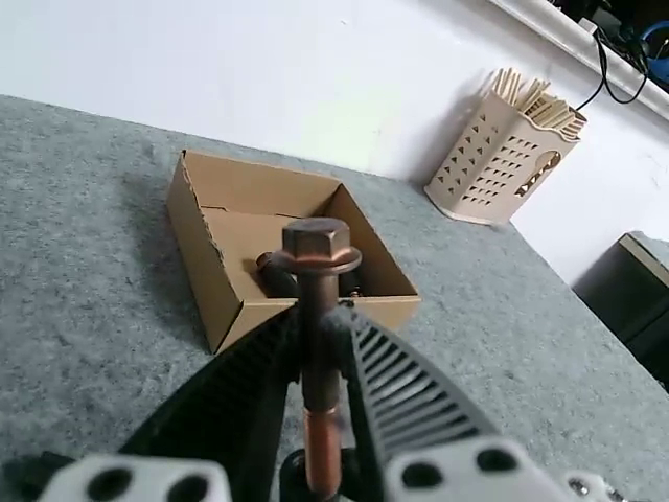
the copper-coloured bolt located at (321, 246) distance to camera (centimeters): 10.5
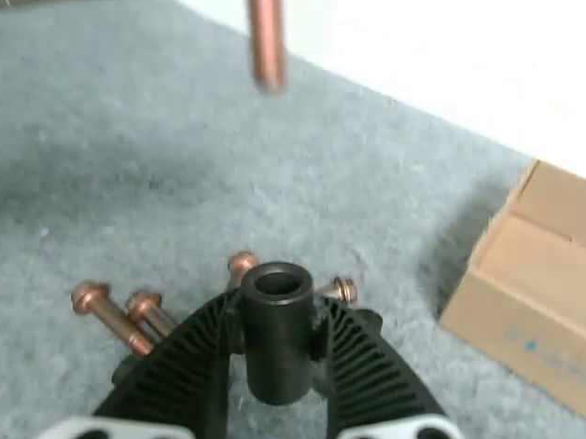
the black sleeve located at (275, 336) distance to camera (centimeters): 10.5
